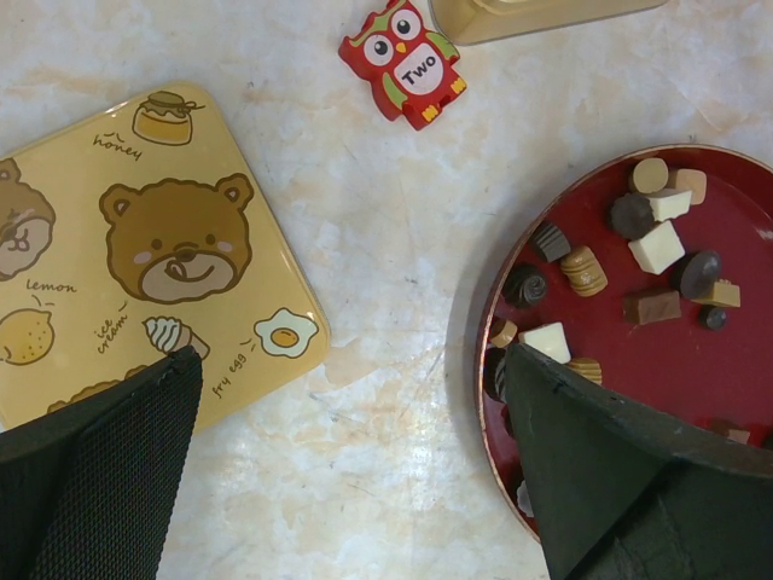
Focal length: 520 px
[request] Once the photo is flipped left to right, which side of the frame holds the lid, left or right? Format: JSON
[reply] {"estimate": "right"}
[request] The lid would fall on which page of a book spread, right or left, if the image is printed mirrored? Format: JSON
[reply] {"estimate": "right"}
